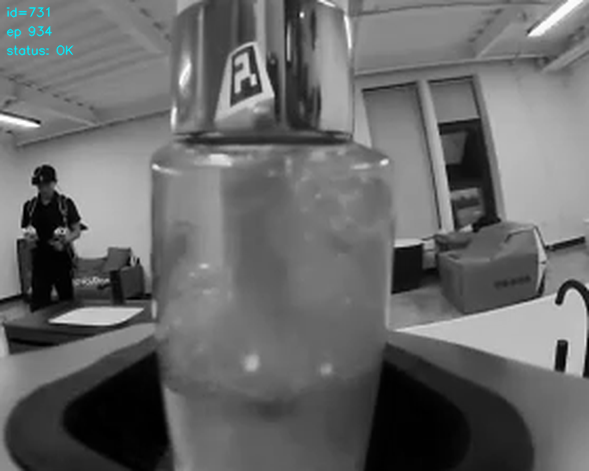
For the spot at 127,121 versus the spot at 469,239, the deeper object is the spot at 127,121.
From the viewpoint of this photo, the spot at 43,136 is 4.2 m away.
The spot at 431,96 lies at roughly 4.0 m from the camera.
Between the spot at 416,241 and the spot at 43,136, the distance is 5.9 m.
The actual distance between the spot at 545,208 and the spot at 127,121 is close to 6.2 m.
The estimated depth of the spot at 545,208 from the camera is 3.8 m.
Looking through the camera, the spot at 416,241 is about 3.6 m away.
